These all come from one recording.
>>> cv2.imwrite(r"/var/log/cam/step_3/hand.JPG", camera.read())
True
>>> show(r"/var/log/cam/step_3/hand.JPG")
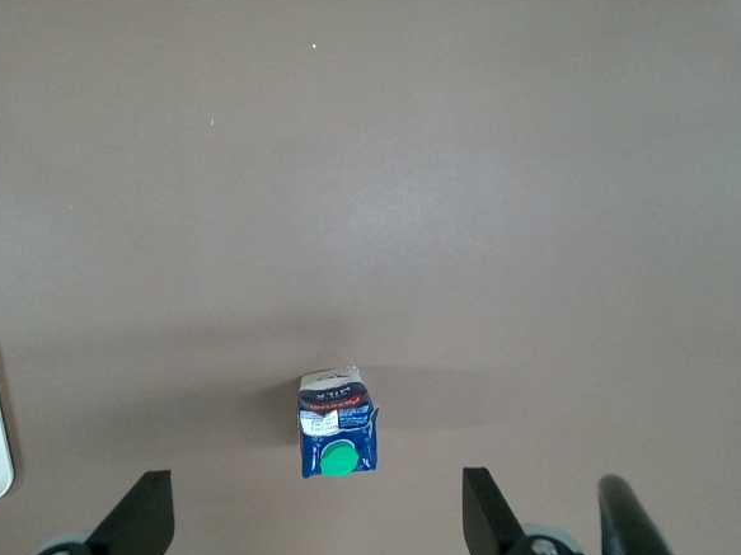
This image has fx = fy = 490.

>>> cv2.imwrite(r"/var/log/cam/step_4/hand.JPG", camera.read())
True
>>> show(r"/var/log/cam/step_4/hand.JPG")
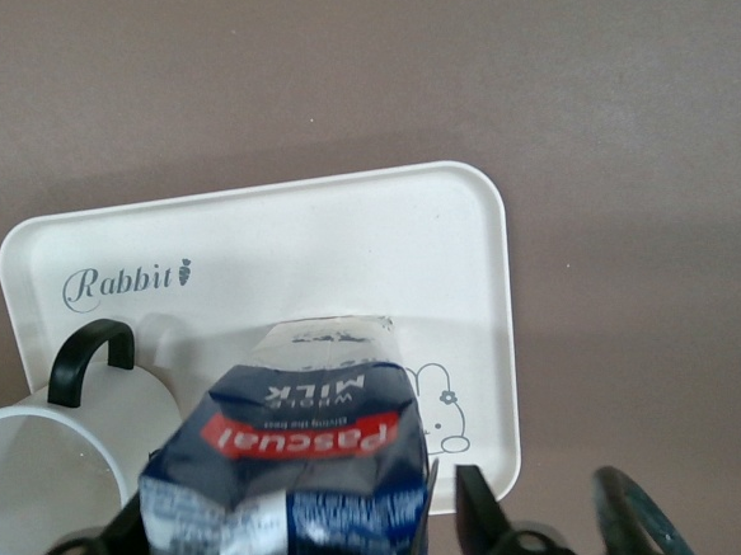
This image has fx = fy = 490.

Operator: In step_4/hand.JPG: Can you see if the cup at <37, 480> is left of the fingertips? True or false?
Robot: True.
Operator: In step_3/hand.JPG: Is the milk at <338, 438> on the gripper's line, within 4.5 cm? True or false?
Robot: False.
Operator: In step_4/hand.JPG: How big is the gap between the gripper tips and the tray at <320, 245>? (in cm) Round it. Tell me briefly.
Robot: roughly 16 cm
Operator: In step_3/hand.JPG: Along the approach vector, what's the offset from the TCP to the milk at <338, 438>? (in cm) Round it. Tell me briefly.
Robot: 26 cm from the fingertips.
